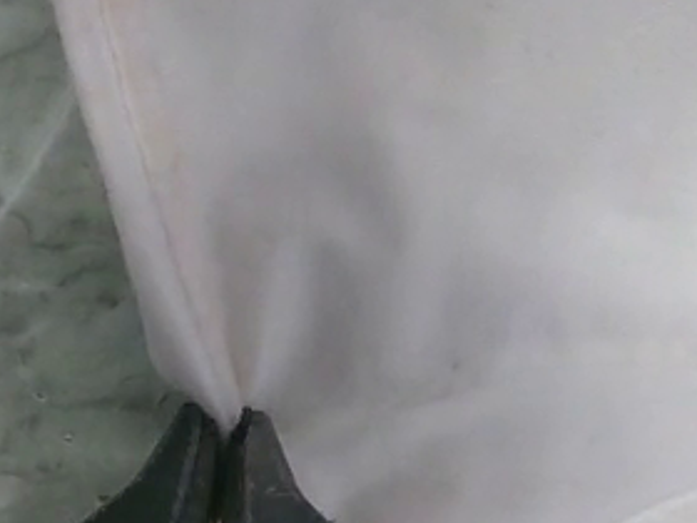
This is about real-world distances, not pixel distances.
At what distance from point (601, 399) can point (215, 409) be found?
7.4 cm

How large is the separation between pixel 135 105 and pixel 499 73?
5.4 centimetres

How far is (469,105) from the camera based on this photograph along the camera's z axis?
149 millimetres

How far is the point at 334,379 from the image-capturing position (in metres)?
0.17

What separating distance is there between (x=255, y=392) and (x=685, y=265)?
78 mm

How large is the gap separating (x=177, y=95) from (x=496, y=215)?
0.06 metres

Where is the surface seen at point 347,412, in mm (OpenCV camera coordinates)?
(0, 27, 173)

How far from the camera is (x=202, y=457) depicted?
118mm

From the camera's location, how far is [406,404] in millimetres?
176

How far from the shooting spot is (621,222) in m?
0.17

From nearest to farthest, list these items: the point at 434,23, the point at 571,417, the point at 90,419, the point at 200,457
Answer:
the point at 200,457, the point at 434,23, the point at 90,419, the point at 571,417

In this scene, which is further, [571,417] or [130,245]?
[571,417]

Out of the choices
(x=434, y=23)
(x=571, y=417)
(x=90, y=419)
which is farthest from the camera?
(x=571, y=417)

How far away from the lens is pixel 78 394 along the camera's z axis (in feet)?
0.52

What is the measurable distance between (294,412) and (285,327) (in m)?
0.02

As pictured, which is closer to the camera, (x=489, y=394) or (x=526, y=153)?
(x=526, y=153)

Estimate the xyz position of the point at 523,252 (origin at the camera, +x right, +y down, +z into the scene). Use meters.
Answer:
(0.029, -0.001, 0.164)

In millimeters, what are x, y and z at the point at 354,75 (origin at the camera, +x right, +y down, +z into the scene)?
(1, -27, 143)

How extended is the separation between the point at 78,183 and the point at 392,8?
0.169 ft

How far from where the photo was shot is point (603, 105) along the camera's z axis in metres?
0.15

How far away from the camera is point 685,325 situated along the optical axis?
0.596 ft

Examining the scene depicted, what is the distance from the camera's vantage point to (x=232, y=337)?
0.521 feet

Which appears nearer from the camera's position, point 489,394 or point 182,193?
point 182,193
